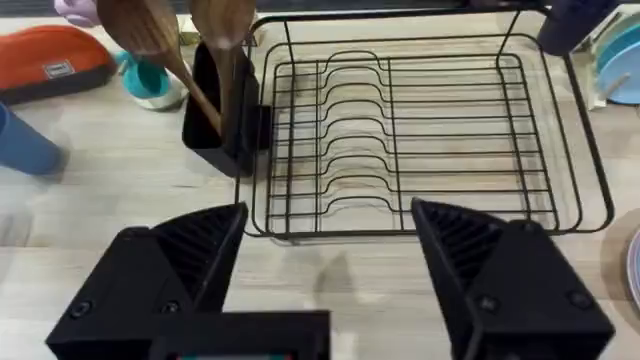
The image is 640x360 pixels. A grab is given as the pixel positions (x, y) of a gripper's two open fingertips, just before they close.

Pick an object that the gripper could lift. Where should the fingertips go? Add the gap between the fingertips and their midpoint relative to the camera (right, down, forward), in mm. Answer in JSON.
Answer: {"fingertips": [[551, 141], [603, 157]], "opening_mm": 61, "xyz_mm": [307, -31, 444]}

